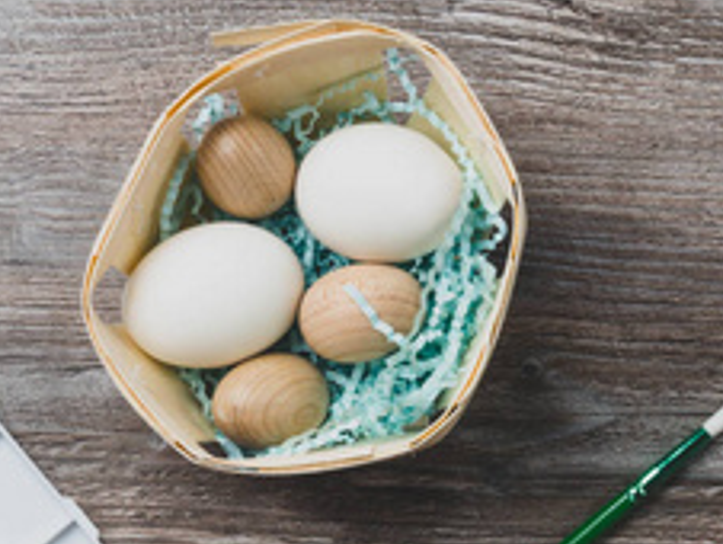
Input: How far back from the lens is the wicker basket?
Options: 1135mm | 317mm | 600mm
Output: 600mm
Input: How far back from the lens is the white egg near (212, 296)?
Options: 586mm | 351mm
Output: 586mm
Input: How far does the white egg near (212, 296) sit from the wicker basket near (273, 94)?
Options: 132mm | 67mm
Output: 67mm
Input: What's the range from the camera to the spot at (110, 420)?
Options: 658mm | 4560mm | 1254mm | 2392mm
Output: 658mm
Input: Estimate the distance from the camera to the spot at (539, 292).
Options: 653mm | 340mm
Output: 653mm
